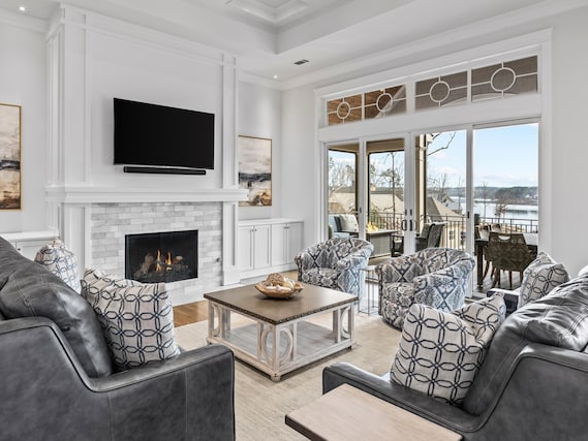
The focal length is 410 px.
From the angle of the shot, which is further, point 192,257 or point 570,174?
point 192,257

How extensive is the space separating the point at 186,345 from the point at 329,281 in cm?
172

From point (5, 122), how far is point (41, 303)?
388 cm

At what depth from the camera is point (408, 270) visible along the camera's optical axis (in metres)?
4.32

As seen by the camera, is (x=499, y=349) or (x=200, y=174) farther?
(x=200, y=174)

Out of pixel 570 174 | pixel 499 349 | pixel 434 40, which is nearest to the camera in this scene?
pixel 499 349

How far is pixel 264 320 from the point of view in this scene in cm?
291

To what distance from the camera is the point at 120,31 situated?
4.58 meters

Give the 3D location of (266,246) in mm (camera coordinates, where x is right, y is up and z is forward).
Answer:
(-445, -411, 6569)

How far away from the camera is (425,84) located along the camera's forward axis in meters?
5.38

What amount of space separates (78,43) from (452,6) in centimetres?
390

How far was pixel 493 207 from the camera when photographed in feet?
15.9

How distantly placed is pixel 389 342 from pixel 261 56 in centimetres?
416

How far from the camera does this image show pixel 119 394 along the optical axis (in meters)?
1.50

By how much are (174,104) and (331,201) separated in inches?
113

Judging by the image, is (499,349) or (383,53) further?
(383,53)

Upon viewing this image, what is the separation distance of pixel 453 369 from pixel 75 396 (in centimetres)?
129

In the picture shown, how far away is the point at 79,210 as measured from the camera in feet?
14.3

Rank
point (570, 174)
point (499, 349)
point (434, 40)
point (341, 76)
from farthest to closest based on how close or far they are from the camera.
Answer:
point (341, 76), point (434, 40), point (570, 174), point (499, 349)

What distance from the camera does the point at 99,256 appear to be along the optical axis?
4.52 metres

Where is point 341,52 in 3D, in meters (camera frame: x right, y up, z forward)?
(0.65, 2.29, 5.64)

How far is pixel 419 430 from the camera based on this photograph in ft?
4.05

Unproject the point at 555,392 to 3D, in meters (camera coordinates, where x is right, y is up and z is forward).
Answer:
(0.73, -0.48, 1.17)
